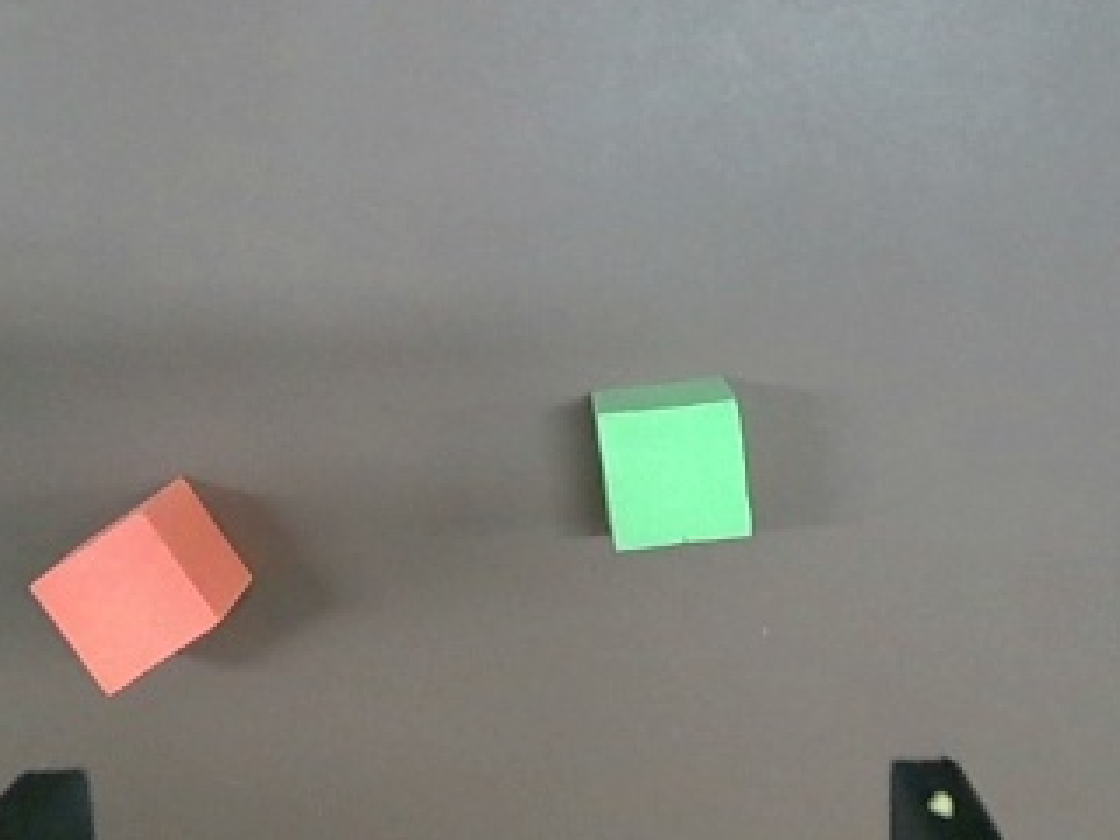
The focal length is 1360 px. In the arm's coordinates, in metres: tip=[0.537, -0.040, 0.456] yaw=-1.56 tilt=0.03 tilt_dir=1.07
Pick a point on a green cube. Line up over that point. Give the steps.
Green cube: pixel (673, 460)
Spot straight below the gripper: (581, 320)
Offset right in the picture ≈ 0.039 m
Offset up in the picture ≈ -0.051 m
Picture right, in the arm's axes = (cos(yaw), sin(yaw)) = (cos(-1.56), sin(-1.56)) = (0.011, -1.000)
Picture up, in the arm's axes = (-sin(yaw), cos(yaw)) = (1.000, 0.011)
Move = offset right * picture right + offset up * picture up = 0.039 * (0.011, -1.000) + (-0.051) * (1.000, 0.011) = (-0.051, -0.040) m
Target = tip + move = (0.537, -0.040) + (-0.051, -0.040) = (0.486, -0.080) m
Length of the move = sqrt((-0.051)^2 + (-0.040)^2) = 0.065 m
Lined up already (within 0.02 m)? 0.065 >= 0.02, so no
